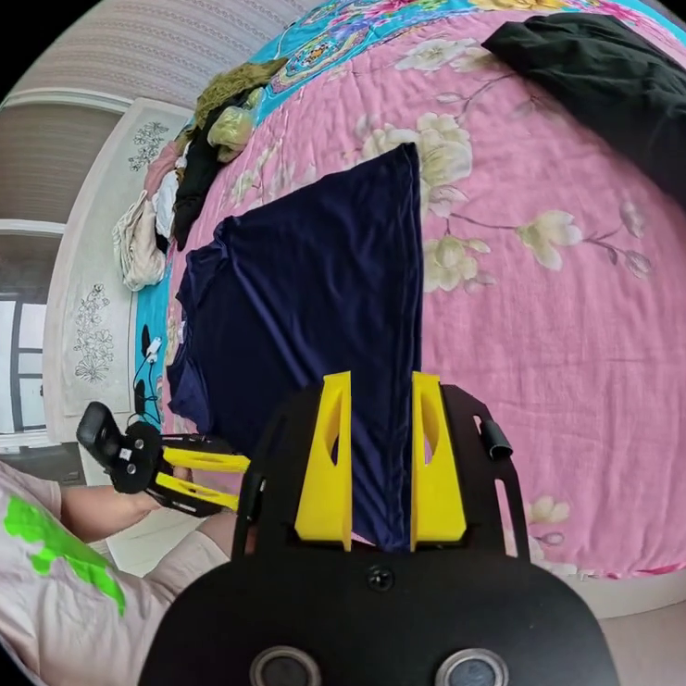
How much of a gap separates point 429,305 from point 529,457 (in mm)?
163

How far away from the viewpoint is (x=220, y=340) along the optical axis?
1.558 ft

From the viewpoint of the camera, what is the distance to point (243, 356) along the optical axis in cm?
42.1

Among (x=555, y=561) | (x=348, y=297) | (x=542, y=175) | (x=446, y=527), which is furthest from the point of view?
(x=348, y=297)

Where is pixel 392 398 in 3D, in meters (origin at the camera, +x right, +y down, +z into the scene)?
(0.049, 0.054, 0.249)

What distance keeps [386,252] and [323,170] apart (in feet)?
0.692

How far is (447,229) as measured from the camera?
22.9cm

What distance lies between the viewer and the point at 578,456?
0.136 meters

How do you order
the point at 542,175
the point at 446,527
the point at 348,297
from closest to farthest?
the point at 446,527 < the point at 542,175 < the point at 348,297

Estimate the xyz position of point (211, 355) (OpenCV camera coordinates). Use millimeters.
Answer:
(-265, 18, 494)

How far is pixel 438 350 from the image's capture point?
0.226 m

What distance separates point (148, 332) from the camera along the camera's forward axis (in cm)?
97.2

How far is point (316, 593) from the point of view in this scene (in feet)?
0.120

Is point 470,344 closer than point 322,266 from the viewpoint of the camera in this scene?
Yes

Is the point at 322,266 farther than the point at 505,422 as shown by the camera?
Yes

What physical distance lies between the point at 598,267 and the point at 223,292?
55.7 centimetres

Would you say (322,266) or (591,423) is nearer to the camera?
(591,423)

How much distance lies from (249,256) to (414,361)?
0.355 m

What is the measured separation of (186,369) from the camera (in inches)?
21.64

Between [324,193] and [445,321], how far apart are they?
0.264 m

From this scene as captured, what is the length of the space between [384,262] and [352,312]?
0.065m

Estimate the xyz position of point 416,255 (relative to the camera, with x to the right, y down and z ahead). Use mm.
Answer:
(70, -89, 246)

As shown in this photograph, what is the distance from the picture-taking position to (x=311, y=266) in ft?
1.135
